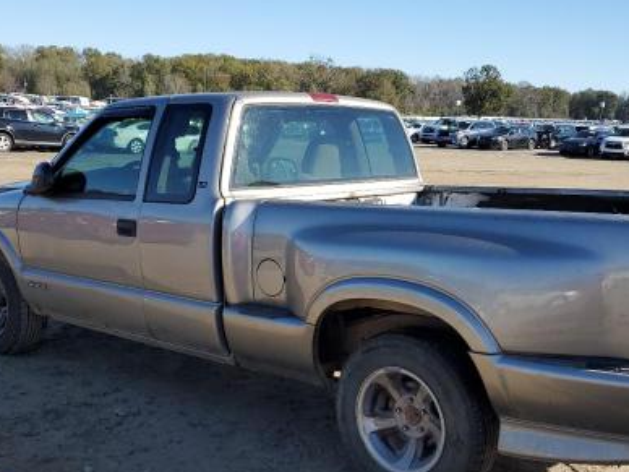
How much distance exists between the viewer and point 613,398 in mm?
3022

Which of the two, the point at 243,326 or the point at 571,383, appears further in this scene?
the point at 243,326

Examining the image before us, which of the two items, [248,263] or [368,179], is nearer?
[248,263]

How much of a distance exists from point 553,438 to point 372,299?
3.35 feet

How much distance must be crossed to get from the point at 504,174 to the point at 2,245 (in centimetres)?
2304

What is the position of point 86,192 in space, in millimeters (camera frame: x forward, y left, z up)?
(5411, 1441, 274)

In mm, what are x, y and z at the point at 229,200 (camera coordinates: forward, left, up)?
(4468, 449, 188)

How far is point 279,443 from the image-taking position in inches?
179

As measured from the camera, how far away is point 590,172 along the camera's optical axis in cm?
3036

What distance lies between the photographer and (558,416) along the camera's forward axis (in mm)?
3211

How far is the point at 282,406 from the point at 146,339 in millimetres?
921

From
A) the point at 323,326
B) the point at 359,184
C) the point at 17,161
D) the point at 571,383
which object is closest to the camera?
the point at 571,383

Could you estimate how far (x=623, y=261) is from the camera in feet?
9.89

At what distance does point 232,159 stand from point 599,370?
234 centimetres

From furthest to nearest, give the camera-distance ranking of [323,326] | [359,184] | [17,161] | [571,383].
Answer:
[17,161] → [359,184] → [323,326] → [571,383]

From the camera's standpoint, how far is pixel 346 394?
3983 mm

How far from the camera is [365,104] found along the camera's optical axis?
5.51 metres

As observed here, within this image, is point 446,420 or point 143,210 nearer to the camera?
point 446,420

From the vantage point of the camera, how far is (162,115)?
5009 millimetres

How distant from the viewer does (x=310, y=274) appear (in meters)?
4.01

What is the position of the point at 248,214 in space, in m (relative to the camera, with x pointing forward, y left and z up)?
(4.29, 0.33, 0.11)

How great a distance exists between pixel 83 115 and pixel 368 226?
3644 centimetres

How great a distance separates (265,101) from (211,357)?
1.49 m
